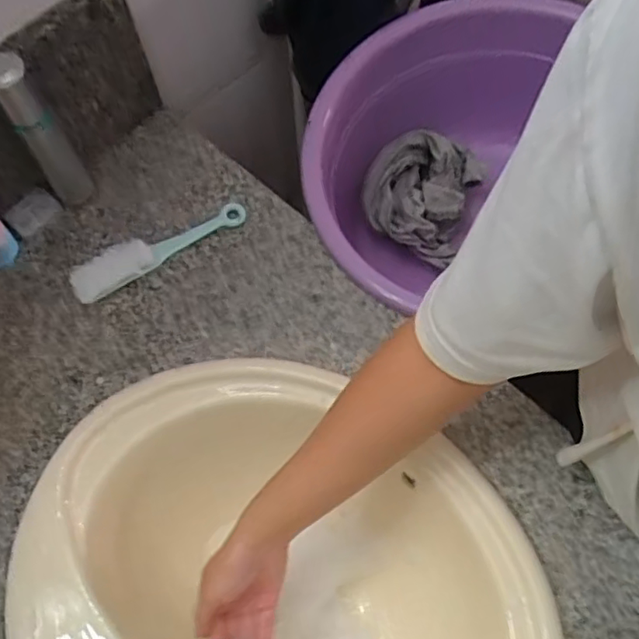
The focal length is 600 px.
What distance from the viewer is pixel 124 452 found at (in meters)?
0.589

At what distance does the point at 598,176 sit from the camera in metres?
0.268

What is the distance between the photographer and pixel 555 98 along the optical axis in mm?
294

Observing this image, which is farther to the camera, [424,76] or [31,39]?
[424,76]

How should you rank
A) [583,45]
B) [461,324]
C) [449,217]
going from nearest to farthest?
1. [583,45]
2. [461,324]
3. [449,217]

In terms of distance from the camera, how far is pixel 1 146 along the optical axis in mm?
671

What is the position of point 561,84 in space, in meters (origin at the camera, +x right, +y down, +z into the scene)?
(0.106, -0.098, 0.289)

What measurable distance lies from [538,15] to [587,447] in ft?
1.912

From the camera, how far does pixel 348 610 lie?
0.629m

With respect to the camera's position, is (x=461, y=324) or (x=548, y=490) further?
(x=548, y=490)

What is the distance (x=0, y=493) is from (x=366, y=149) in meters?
0.610

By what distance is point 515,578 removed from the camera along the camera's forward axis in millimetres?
520

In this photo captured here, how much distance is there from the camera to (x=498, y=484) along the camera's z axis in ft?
1.845

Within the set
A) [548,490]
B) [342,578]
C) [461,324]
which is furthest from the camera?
[342,578]

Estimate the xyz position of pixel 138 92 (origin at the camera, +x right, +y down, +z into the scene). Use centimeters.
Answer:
(-21.5, -25.6, 77.6)

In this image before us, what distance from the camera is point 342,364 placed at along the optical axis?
62.6 centimetres

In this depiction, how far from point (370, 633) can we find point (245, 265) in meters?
0.440

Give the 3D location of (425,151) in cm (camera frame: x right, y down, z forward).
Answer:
(13.7, -20.7, 84.5)

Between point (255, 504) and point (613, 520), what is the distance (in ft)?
1.124

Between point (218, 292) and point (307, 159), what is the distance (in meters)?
0.214

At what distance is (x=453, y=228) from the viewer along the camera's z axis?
32.46 inches

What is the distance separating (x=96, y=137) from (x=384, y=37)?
36.2cm

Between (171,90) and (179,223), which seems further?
(171,90)
